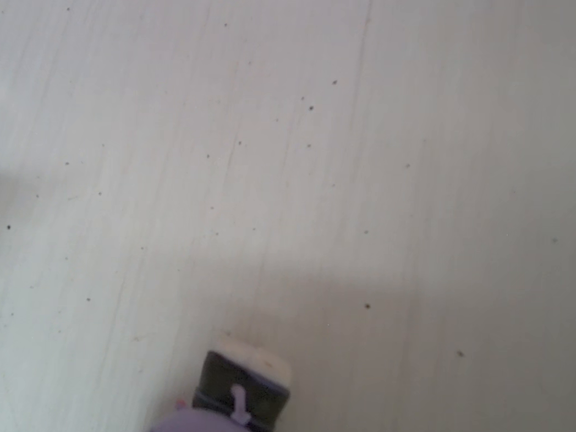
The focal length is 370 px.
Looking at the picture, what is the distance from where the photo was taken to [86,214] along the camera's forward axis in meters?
0.11

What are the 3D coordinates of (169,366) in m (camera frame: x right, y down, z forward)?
(-0.035, 0.042, 0.101)

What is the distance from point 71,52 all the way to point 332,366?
14.1 cm

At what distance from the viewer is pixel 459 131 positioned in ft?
0.42

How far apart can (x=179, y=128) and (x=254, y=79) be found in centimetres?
3.0

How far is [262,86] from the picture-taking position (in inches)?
5.20

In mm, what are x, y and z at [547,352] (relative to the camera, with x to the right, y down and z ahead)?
(64, 34, 109)

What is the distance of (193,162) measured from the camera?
0.401 ft

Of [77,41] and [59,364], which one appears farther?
[77,41]

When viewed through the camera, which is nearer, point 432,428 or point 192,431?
point 192,431

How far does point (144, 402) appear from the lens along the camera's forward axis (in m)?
0.10

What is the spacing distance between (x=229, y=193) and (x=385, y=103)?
0.06 metres

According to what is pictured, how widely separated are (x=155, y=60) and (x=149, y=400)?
11.0 cm

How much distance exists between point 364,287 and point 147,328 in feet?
0.21

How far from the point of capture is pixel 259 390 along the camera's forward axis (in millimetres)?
82

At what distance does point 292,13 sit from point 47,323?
0.13 metres

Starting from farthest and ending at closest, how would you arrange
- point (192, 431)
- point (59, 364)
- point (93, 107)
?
point (93, 107) → point (59, 364) → point (192, 431)

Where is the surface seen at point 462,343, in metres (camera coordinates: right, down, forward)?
(0.044, 0.033, 0.109)

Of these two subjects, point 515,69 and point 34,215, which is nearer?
point 34,215

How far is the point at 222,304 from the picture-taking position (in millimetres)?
108

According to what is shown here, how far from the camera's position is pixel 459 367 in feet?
0.35

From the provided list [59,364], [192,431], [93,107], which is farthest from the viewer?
[93,107]

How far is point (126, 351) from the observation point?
0.331 ft
